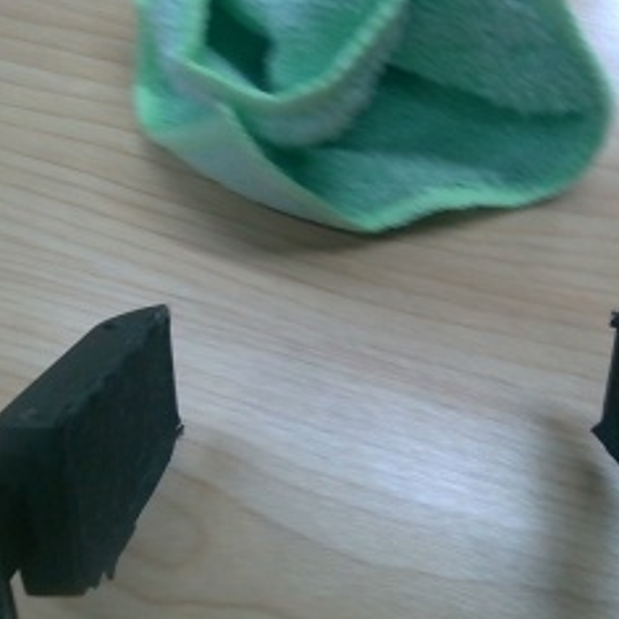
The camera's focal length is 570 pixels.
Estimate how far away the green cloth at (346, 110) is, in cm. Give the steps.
Physical span ≈ 11.5 cm
Edges: (140, 110), (609, 110)
Apparent span = 609 − 140 = 469 px
Depth = focal length × physical span / apparent span = 570 × 11.5 / 469 = 14.0 cm
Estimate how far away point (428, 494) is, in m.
0.105
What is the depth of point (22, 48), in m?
0.187
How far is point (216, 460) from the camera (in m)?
0.110
